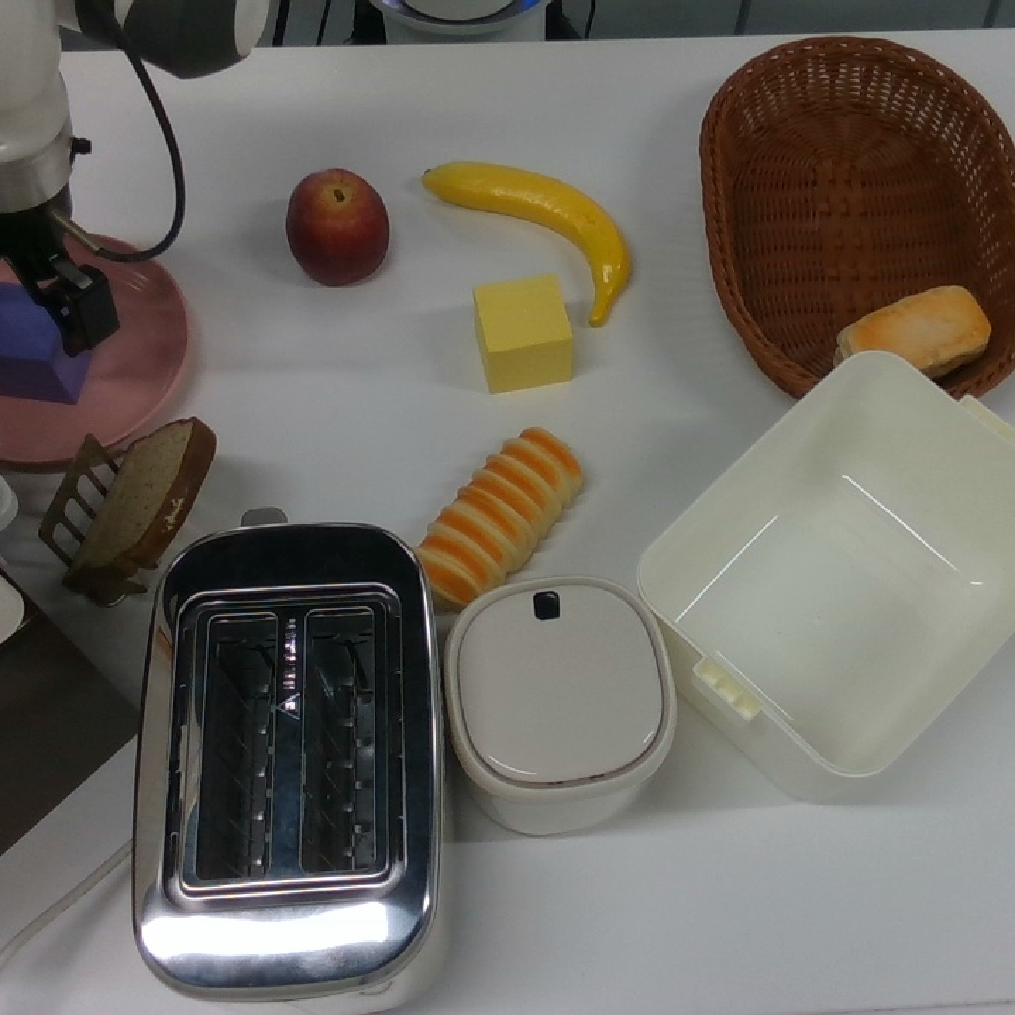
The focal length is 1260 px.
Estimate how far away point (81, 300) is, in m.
0.799
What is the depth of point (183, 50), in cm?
68.3
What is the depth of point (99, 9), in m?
0.674
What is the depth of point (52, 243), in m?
0.786
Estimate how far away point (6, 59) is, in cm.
62.5
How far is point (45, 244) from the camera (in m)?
0.781
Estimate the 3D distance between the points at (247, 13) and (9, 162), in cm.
15.4
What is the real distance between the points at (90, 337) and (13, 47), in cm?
24.4
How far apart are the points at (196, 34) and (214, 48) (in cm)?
1.7
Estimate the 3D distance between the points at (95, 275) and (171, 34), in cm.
18.8
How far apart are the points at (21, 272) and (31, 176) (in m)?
0.118
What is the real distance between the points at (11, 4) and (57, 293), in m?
0.257
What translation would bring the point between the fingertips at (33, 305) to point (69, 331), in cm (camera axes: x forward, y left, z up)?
-5.0, -4.5, -2.6
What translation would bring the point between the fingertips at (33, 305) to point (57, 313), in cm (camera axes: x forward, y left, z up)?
-6.0, -4.1, -1.5
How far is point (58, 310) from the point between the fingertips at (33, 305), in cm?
7.4
